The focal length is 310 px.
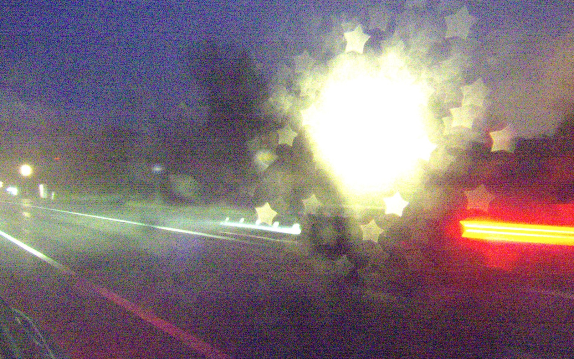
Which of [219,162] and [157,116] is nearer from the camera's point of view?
[219,162]

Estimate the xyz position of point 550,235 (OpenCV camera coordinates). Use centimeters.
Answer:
(210, 43, 248)

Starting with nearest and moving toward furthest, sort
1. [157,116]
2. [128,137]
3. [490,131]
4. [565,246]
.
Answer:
[565,246] < [128,137] < [157,116] < [490,131]

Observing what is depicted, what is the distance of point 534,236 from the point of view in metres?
2.60

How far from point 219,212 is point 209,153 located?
87.7 feet

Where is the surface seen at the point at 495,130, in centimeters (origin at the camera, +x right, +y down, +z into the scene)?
(4411, -998, 6594)

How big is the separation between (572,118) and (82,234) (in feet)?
141

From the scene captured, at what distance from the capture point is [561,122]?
37.3m

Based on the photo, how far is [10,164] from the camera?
61.6 metres

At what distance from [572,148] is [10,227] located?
3717 cm

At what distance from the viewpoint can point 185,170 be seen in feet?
126

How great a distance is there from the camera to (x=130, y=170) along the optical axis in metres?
39.7

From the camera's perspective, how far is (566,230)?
2.49 metres

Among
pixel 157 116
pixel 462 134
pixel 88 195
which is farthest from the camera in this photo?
pixel 462 134

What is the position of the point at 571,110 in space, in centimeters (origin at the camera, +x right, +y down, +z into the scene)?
(2883, -676, 3161)

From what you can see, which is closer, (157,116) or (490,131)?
(157,116)

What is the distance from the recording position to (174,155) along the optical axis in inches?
1638

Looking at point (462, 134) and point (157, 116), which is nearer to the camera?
point (157, 116)

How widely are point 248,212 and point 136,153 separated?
35773 millimetres

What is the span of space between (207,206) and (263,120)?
97.5 feet

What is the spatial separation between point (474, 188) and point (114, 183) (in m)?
43.9

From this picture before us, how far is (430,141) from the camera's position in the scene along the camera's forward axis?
200ft

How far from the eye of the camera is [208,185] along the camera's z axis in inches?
1445
